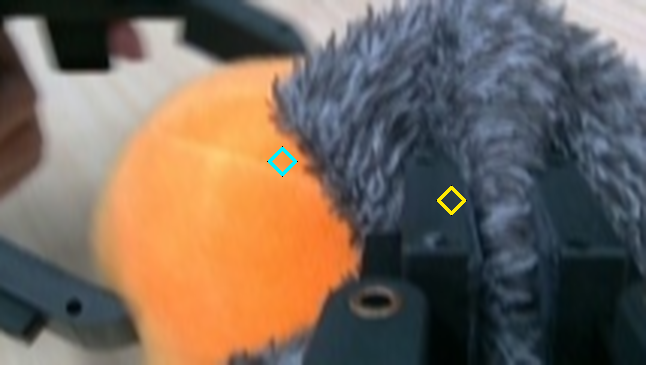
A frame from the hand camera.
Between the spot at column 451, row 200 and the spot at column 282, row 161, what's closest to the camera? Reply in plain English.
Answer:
Out of the spot at column 451, row 200 and the spot at column 282, row 161, closest to the camera is the spot at column 451, row 200.
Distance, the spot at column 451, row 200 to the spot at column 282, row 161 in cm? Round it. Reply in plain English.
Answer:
Measured point to point, the spot at column 451, row 200 and the spot at column 282, row 161 are 5cm apart.
